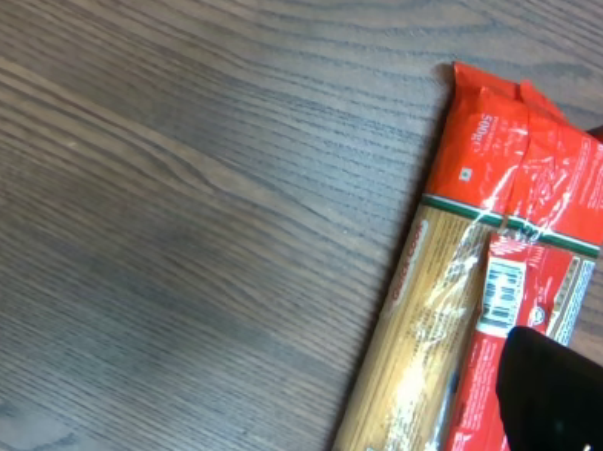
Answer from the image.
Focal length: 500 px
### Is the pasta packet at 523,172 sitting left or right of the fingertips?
right

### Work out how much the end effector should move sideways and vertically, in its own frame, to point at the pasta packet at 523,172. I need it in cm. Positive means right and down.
(12.9, 2.0)

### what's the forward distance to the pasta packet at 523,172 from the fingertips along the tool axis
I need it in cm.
12.5

